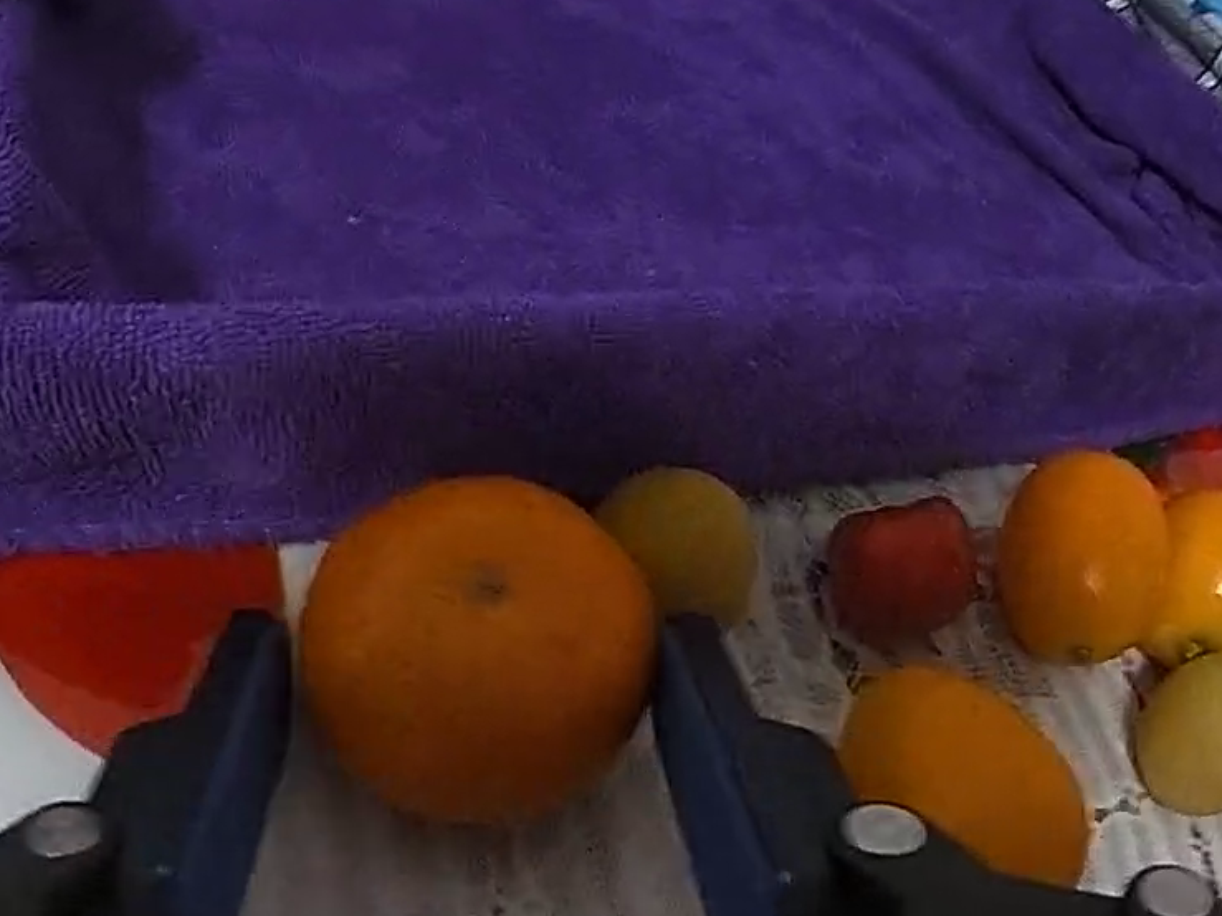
Compared to 7 centimeters, is the fruit at x=472, y=622 wider? Format: JSON

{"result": false}

I need to know which is nearer the camera, the fruit at x=472, y=622 or the purple cloth at x=362, y=144. Format: JSON

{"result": "fruit"}

What is the distance between the purple cloth at x=362, y=144 and the big orange at x=1078, y=571, measured point to point (centimetres)? Format: JSON

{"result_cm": 15}

